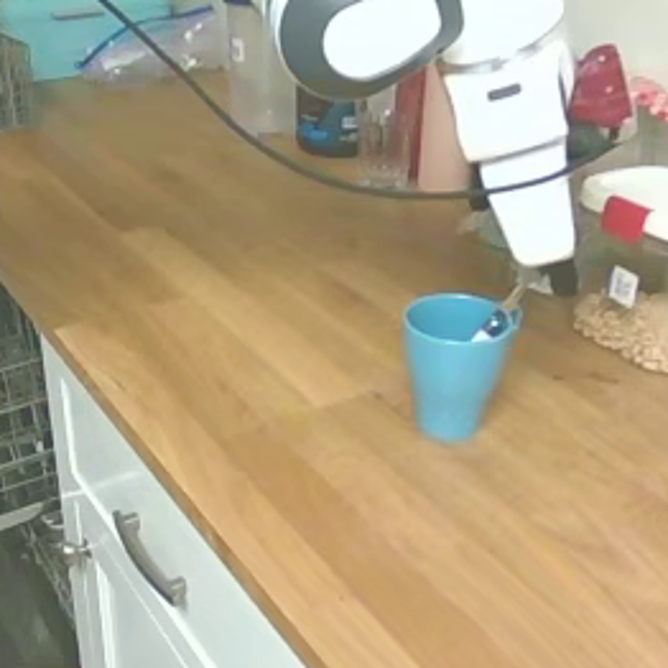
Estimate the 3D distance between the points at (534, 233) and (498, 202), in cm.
3.0
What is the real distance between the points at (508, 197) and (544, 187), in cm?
2.2
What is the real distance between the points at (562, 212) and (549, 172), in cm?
2.7
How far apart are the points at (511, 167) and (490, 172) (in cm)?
1.3
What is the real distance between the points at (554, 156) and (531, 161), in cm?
1.4
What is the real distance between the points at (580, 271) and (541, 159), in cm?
16.3
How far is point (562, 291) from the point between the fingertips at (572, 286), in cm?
1.2
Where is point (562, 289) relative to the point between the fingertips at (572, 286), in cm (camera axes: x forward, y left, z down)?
-0.8, 1.0, 0.2
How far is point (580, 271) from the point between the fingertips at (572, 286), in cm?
2.7
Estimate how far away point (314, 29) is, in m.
0.58
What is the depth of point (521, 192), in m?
0.61
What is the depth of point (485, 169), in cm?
61.8
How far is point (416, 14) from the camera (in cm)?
57.5
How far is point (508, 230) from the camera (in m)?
0.63
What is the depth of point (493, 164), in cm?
61.7
